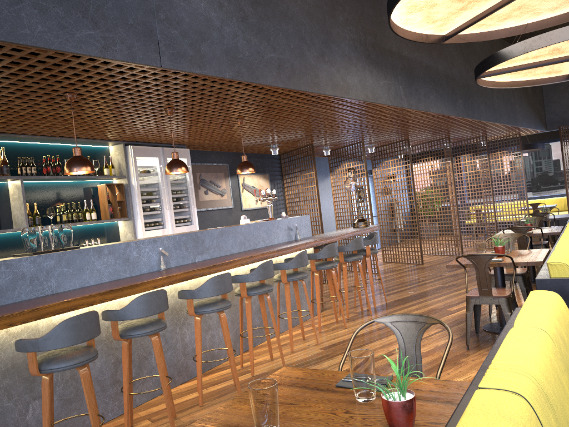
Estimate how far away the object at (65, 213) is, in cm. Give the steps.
Opposite edges: (63, 204), (66, 223)
Real size ~ 24.4 cm
Apparent size = sqrt((66 - 63)**2 + (223 - 204)**2) = 19 px
Focal length ~ 490 px
Depth = focal length * real size / apparent size = 490 * 24.4 / 19 = 629.3 cm
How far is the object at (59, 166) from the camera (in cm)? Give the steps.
Opposite edges: (58, 155), (59, 175)
Real size ~ 24.9 cm
Apparent size = sqrt((59 - 58)**2 + (175 - 155)**2) = 20 px
Depth = focal length * real size / apparent size = 490 * 24.9 / 20 = 610.0 cm
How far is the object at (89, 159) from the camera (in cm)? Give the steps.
Opposite edges: (89, 155), (92, 175)
Real size ~ 25.5 cm
Apparent size = sqrt((92 - 89)**2 + (175 - 155)**2) = 20 px
Depth = focal length * real size / apparent size = 490 * 25.5 / 20 = 624.8 cm
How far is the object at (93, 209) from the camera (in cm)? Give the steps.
Opposite edges: (91, 199), (94, 220)
Real size ~ 27.8 cm
Apparent size = sqrt((94 - 91)**2 + (220 - 199)**2) = 21 px
Depth = focal length * real size / apparent size = 490 * 27.8 / 21 = 648.7 cm
